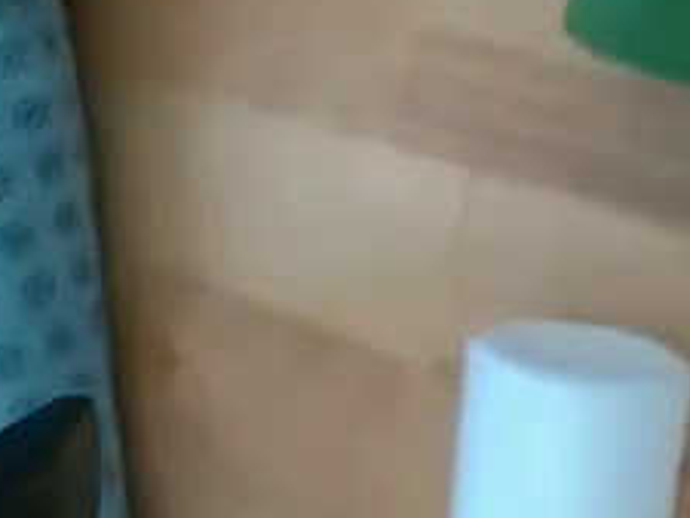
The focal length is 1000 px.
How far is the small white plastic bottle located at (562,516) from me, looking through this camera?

About 16.2 centimetres from the camera.

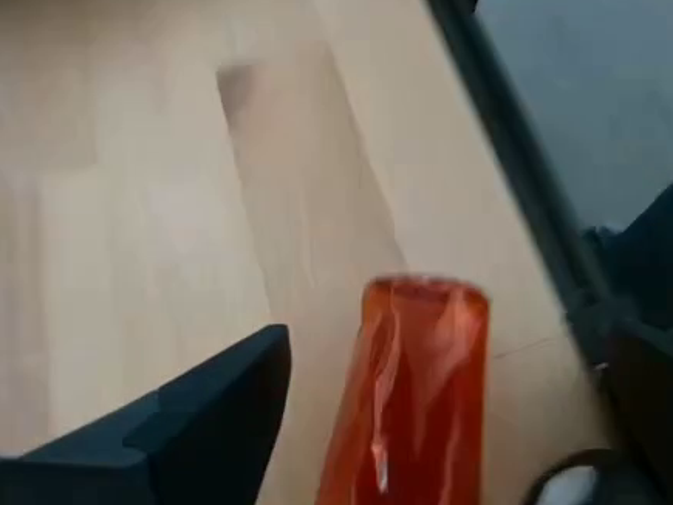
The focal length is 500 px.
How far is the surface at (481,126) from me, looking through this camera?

About 17.5 centimetres from the camera.

